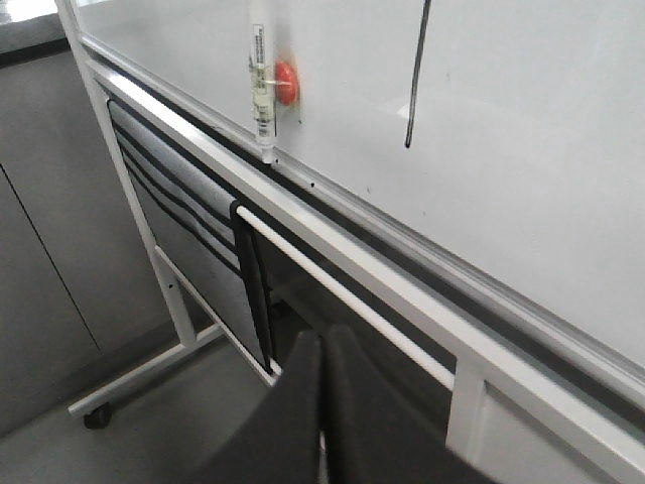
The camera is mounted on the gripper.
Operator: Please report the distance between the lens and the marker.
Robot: 12.7 inches.
